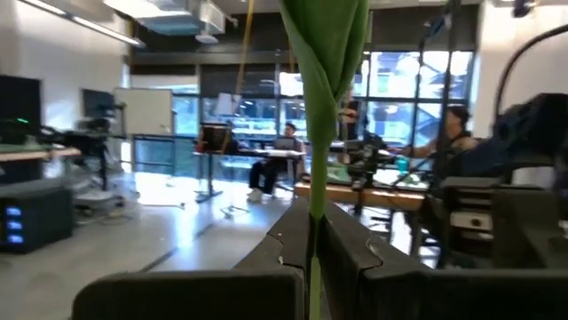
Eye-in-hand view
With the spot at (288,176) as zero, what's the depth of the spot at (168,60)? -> About 90 centimeters
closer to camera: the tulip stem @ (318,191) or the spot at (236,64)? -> The tulip stem @ (318,191)
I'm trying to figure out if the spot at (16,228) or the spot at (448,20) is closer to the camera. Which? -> The spot at (448,20)
